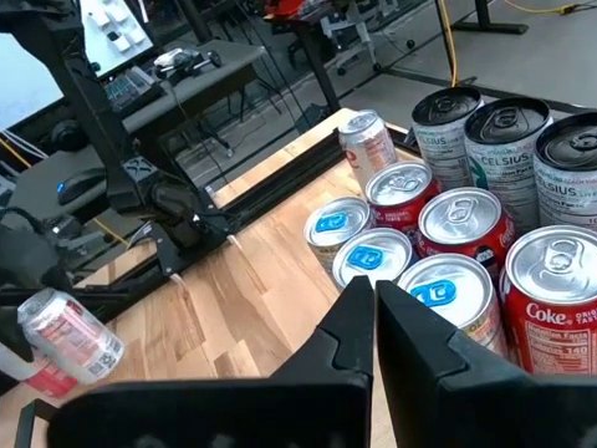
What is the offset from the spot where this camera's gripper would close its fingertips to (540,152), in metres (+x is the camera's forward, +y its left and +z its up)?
(0.112, -0.118, 0.060)

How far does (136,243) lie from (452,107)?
69.7 cm

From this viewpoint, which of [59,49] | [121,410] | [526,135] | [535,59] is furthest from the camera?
[535,59]

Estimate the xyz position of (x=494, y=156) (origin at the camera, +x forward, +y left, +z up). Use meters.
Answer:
(0.247, -0.126, 0.044)

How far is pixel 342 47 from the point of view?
360.6 cm

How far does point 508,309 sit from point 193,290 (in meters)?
0.51

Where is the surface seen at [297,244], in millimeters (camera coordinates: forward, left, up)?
(599, -1, -30)

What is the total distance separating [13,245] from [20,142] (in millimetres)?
2722

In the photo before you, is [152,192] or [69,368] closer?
[69,368]

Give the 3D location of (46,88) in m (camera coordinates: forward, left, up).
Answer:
(2.798, 1.627, 0.879)

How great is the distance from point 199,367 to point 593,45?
2.87 meters

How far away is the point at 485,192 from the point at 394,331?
21.5cm

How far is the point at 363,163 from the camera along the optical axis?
535mm

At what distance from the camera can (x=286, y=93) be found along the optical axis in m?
3.62

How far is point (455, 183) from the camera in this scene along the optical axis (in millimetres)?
315

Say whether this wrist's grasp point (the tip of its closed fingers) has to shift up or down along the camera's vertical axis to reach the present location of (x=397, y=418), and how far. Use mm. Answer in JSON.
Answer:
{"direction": "down", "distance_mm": 21}

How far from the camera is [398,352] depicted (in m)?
0.08

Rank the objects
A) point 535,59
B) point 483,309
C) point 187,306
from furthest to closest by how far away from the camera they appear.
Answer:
point 535,59
point 187,306
point 483,309

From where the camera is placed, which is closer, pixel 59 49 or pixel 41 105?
pixel 59 49

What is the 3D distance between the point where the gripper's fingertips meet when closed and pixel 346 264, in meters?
0.15

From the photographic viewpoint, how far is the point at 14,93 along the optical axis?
8.945 ft

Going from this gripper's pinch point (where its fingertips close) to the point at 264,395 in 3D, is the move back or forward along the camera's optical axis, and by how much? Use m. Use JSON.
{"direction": "back", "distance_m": 0.072}

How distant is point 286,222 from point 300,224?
1.22 inches

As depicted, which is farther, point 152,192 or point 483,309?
point 152,192

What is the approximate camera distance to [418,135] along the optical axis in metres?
0.31

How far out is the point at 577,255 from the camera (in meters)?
0.20

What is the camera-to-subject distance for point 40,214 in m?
1.01
